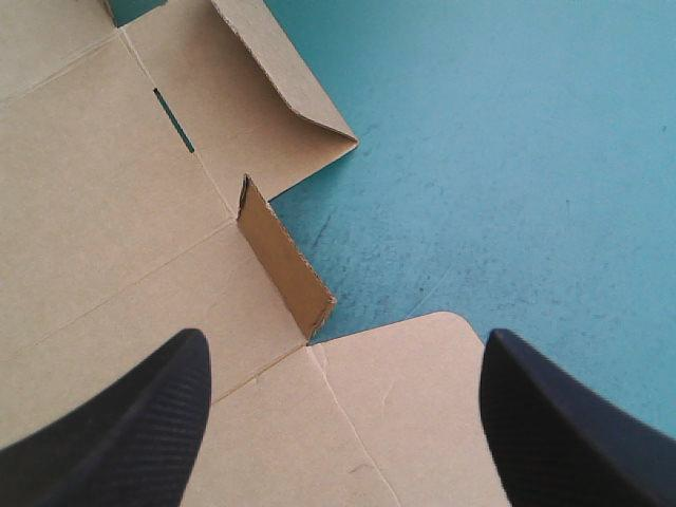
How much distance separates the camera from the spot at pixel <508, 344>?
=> approx. 0.108 m
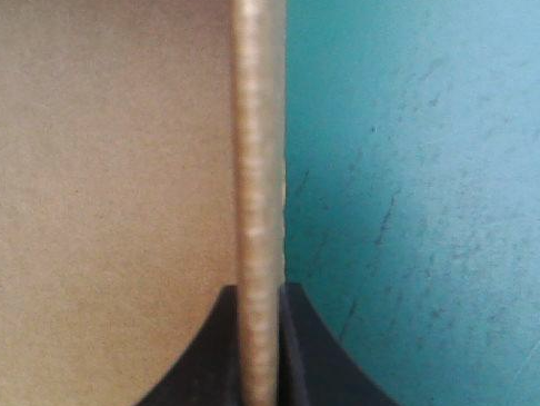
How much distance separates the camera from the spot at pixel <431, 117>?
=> approx. 0.280 m
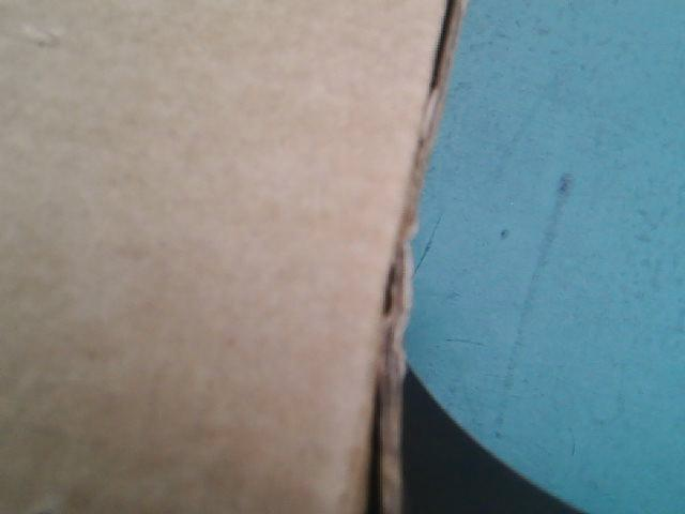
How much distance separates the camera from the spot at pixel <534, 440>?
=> approx. 0.248 m
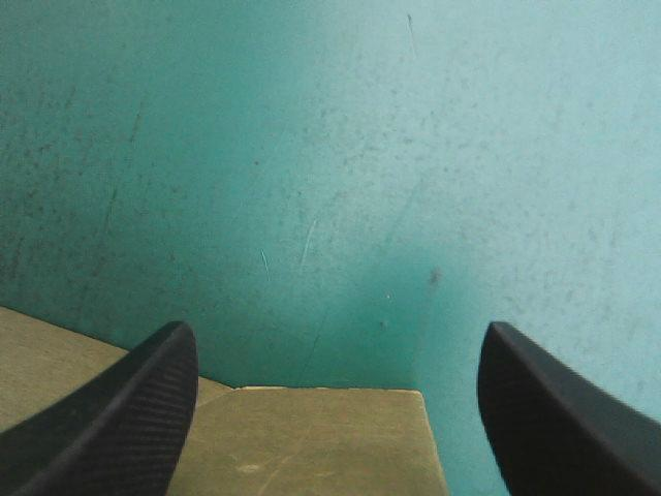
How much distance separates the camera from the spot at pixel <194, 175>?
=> approx. 0.301 m
